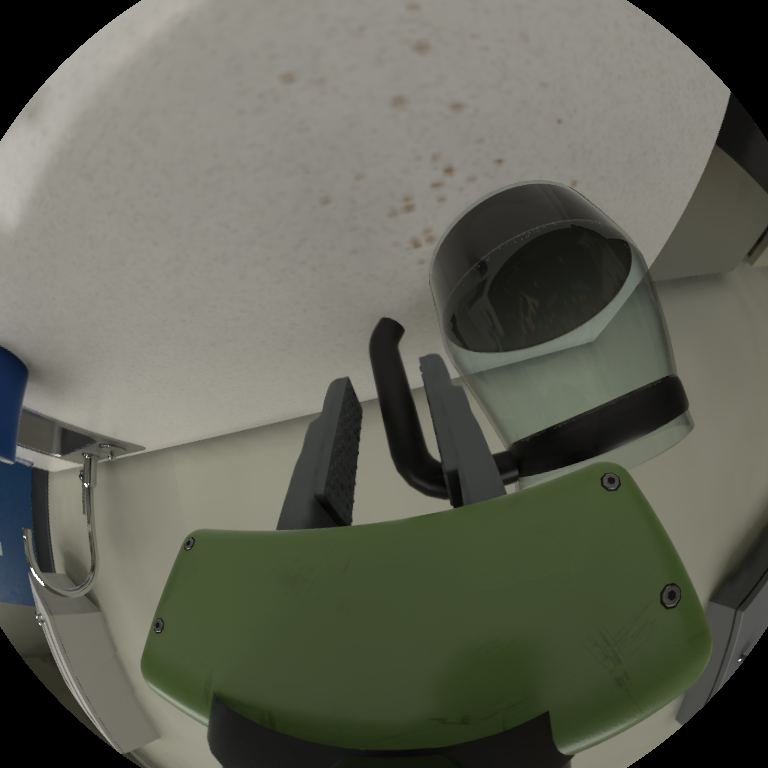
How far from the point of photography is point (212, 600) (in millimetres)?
35

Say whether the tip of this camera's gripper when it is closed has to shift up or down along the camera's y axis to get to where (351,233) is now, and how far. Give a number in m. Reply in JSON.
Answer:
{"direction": "up", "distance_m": 0.068}

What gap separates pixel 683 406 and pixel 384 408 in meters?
0.133

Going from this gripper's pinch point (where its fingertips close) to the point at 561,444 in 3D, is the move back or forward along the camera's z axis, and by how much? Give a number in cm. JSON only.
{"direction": "back", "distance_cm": 6.5}

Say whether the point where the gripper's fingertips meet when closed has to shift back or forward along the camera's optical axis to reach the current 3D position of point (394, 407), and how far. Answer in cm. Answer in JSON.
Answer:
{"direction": "back", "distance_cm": 2.1}

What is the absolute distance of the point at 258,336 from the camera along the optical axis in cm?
18.1

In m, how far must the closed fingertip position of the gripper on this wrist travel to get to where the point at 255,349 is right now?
0.115

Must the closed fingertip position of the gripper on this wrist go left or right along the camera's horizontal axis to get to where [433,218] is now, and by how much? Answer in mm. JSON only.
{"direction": "right", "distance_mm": 22}

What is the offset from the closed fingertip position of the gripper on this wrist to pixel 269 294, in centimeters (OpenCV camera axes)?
(-7.0, -4.7, 0.1)

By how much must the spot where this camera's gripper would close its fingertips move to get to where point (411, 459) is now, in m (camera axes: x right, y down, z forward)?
(0.009, 0.039, -0.031)

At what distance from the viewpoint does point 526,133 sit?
72 mm

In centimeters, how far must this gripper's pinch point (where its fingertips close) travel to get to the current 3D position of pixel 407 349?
10.1

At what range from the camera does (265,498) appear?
33.0 centimetres

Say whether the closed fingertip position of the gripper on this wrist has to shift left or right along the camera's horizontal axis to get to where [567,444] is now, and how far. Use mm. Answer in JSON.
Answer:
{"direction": "right", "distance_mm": 61}

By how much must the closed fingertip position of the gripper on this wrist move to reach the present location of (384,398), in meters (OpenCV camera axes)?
(-0.002, 0.013, -0.017)

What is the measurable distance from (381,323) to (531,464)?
10.1 centimetres

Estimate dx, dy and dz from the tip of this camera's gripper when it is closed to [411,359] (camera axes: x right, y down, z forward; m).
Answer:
(0.024, -0.018, 0.116)

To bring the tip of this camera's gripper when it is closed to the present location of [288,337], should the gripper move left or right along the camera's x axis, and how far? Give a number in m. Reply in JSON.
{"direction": "left", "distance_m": 0.073}

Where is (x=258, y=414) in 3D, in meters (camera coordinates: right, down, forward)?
(-0.160, 0.039, 0.324)
